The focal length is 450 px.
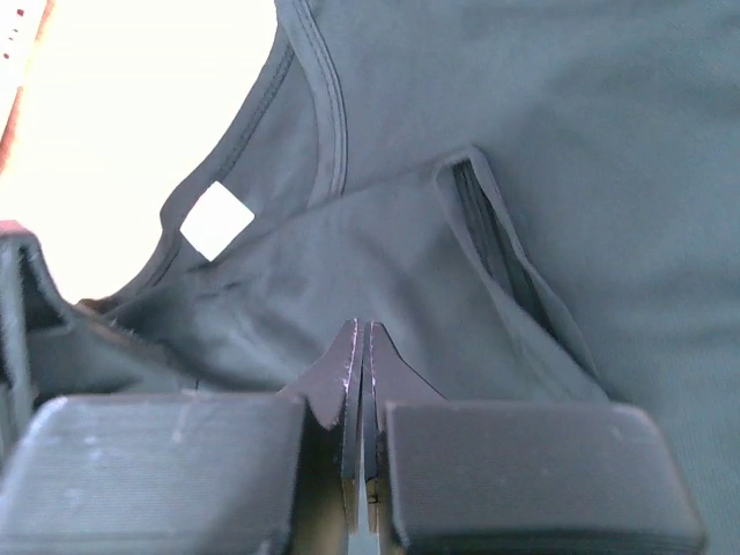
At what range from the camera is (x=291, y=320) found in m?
0.221

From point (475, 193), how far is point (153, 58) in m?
0.179

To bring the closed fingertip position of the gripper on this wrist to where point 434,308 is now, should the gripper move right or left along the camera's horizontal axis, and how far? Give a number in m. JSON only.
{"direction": "right", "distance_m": 0.030}

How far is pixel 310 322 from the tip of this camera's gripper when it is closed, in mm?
73

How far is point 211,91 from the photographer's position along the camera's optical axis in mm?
221

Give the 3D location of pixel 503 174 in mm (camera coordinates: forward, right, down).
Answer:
(181, 53, -41)

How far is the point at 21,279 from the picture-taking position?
0.467ft

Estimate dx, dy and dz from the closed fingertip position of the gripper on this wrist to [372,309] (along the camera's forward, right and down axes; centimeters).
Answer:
(5.7, 0.3, -0.3)

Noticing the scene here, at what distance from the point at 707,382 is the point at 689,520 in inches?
6.79

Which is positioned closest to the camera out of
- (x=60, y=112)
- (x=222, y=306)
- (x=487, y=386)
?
(x=487, y=386)

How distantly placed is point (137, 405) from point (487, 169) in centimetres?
17.1

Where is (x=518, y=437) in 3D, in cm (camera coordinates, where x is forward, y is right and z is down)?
(3.3, 1.1, 1.2)

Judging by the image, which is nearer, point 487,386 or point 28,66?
point 487,386

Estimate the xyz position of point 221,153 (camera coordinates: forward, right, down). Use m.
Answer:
(0.223, -0.074, -0.061)

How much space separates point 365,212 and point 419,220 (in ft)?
0.080

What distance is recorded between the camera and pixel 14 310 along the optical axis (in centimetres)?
14.0

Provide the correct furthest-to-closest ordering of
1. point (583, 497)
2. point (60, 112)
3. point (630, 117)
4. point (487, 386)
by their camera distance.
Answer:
point (60, 112), point (487, 386), point (630, 117), point (583, 497)

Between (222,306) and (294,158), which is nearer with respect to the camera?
(294,158)

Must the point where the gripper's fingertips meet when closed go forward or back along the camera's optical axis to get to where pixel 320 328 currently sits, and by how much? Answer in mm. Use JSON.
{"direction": "forward", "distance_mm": 66}

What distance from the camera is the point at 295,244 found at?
0.215 metres

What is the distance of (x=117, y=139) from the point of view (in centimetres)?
24.4

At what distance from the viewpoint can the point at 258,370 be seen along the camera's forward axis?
0.755 ft

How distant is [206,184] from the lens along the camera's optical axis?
0.228m

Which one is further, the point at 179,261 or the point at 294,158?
the point at 179,261

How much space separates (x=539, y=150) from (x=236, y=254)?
148 millimetres

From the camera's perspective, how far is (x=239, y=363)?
23.3cm

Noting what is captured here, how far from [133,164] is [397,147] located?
148 millimetres
